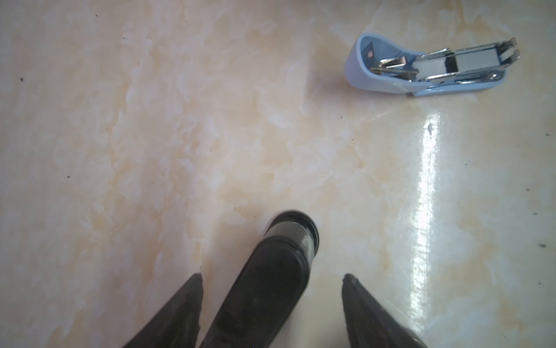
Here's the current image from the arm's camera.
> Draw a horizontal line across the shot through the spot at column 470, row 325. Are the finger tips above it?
yes
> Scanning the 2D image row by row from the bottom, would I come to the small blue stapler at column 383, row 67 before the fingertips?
no
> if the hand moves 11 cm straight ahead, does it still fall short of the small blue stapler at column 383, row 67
no
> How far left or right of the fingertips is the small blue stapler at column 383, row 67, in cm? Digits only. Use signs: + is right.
+7.4
